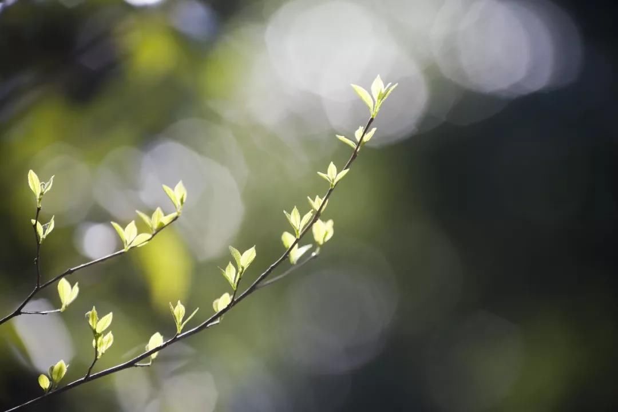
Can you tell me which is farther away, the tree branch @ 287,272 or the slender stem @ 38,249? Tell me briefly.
Probably the tree branch.

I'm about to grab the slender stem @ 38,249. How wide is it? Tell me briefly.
The slender stem @ 38,249: about 0.2 centimeters.

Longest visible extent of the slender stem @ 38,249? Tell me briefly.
around 4.6 centimeters

